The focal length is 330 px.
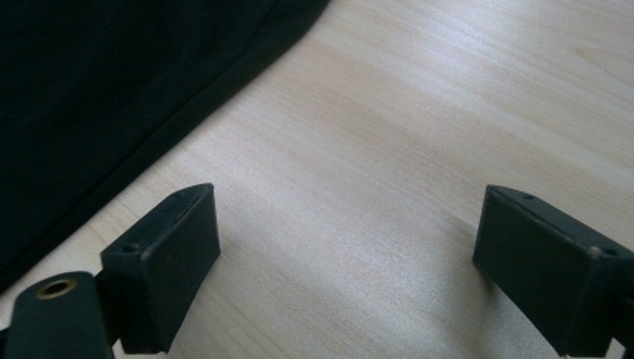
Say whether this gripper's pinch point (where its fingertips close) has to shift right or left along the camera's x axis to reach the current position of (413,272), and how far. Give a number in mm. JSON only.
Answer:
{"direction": "right", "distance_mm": 23}

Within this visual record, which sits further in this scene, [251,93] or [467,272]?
[251,93]

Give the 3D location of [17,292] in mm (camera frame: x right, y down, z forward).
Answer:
(-94, 35, 102)

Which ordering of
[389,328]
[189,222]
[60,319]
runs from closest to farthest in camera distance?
[60,319], [189,222], [389,328]

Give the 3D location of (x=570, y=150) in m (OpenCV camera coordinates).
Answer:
(0.101, -0.012, 0.127)

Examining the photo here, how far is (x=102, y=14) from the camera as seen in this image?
0.156 metres

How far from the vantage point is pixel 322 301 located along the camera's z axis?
101mm

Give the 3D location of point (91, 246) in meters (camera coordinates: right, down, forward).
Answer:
(-0.075, 0.022, 0.108)

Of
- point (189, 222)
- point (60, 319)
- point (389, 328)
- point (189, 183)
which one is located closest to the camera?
point (60, 319)

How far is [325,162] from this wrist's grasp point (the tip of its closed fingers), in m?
0.019

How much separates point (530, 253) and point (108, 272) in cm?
8.8

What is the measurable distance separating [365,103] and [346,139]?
0.020m

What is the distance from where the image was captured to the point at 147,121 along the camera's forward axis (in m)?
0.129

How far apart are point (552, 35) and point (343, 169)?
0.129m

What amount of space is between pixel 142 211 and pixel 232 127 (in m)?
0.045

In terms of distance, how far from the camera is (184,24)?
0.504ft

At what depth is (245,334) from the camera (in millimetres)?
97

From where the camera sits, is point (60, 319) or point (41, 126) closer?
point (60, 319)

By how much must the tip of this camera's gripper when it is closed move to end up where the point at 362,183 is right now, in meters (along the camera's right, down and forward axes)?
(0.008, -0.007, 0.007)

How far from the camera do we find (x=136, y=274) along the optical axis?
0.060m

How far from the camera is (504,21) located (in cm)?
16.1

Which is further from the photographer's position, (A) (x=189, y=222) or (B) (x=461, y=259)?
(B) (x=461, y=259)

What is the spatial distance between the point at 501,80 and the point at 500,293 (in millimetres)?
93

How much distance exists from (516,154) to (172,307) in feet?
0.421

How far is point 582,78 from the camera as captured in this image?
14.4cm

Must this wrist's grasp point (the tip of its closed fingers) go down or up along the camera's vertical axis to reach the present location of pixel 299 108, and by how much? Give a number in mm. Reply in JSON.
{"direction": "up", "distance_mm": 38}

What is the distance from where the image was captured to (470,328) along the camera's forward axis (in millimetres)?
99
